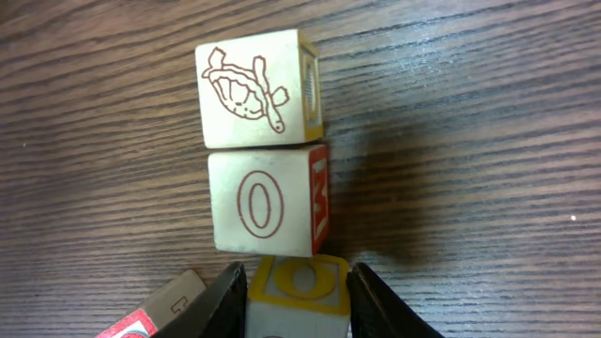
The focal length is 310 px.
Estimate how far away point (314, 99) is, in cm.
9.4
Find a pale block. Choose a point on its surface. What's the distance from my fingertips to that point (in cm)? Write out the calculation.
Where the fingertips would meet: pixel (297, 279), depth ≈ 9.5 cm
Pale block: pixel (299, 300), depth ≈ 8.4 cm
Forward = object depth - fingertip depth = 8.4 - 9.5 = -1.1 cm
Right of the fingertips ≈ 0.1 cm
Down from the fingertips ≈ 0.2 cm
Distance = sqrt(forward^2 + right^2 + down^2) = sqrt((-1.1)^2 + 0.1^2 + 0.2^2) = 1.1 cm
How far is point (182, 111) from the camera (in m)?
0.122
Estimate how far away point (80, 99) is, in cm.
13.5
